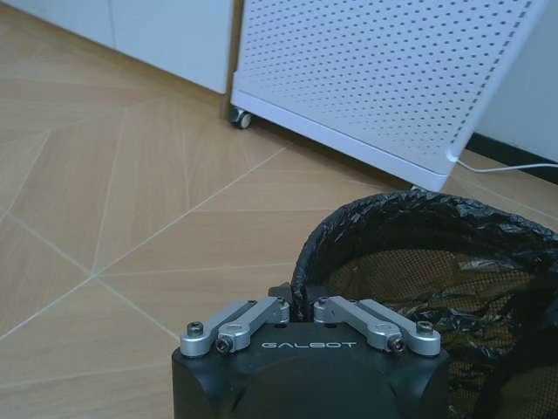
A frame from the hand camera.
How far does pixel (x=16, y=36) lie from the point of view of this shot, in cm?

Around 113.2 cm.

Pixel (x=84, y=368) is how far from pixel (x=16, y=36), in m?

Approximately 1.252 m.

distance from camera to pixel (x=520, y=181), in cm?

Pixel (x=520, y=181) sits about 100.1 cm away.

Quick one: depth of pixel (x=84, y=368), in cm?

The depth is 38.6 cm.

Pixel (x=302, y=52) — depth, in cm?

Depth: 74.7 cm.

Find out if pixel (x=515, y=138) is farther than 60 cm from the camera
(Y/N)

Y

